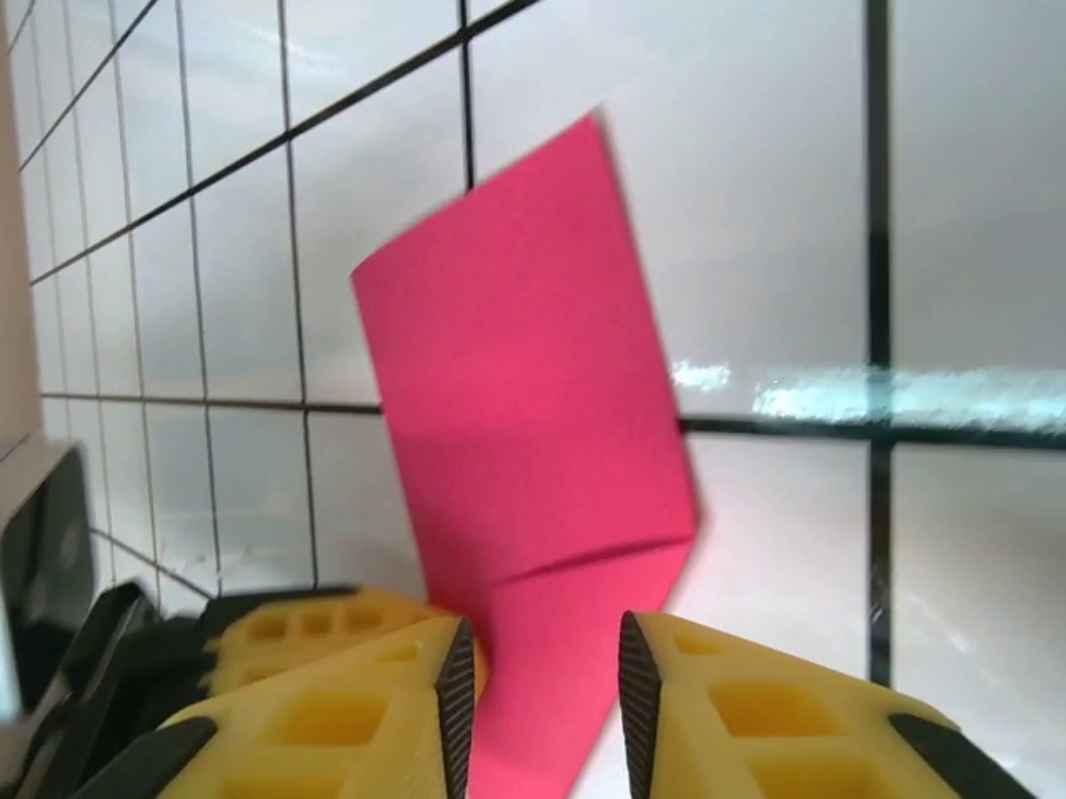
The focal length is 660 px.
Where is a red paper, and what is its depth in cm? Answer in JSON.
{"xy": [527, 398], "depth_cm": 16.5}
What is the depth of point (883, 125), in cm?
10.5
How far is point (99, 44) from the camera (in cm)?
39.1
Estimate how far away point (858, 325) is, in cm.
11.0
